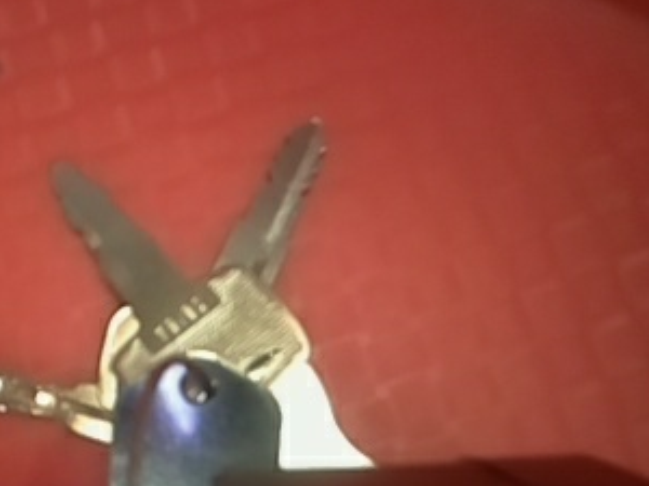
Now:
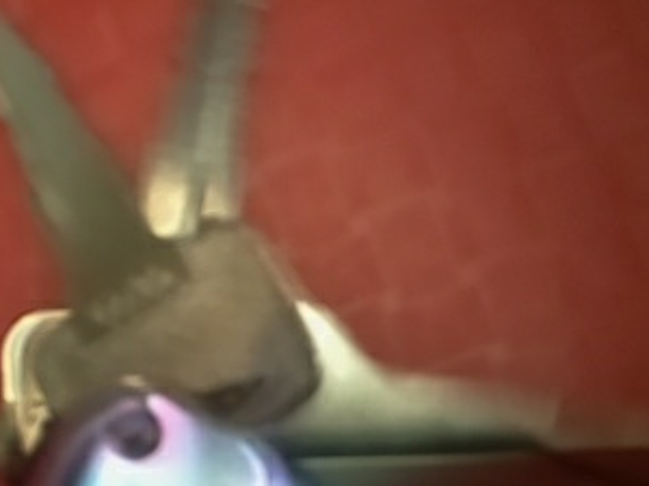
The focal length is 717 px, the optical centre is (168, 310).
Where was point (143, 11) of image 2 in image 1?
[148, 107]
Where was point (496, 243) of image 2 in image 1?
[367, 262]
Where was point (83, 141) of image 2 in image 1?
[105, 186]
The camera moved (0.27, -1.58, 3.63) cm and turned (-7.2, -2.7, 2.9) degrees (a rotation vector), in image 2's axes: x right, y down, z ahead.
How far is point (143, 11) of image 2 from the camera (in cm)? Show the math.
In image 1: (148, 107)
Lens distortion: small
With the camera's turn undone = (148, 107) rotated by (7.2, 2.7, -2.9) degrees = (169, 6)
Disparity in x = 169 - 143 = 26 px
Pixels from centre = 169 - 168 = 1 px
Depth = (focal length * move right - pixels from centre * move ahead) / disparity = (717 * 0.27 - 1 * 3.63) / 26 = (193.59 - 3.63) / 26 = 189.96 / 26 = 7.3 cm
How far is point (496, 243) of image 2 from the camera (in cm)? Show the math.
In image 1: (367, 262)
Lens distortion: small
With the camera's turn undone = (367, 262) rotated by (7.2, 2.7, -2.9) degrees = (403, 158)
Disparity in x = 403 - 496 = -93 px
Pixels from centre = 403 - 168 = 235 px
Depth = (focal length * move right - pixels from centre * move ahead) / disparity = (717 * 0.27 - 235 * 3.63) / (-93) = (193.59 - 853.05) / (-93) = -659.46 / (-93) = 7.1 cm
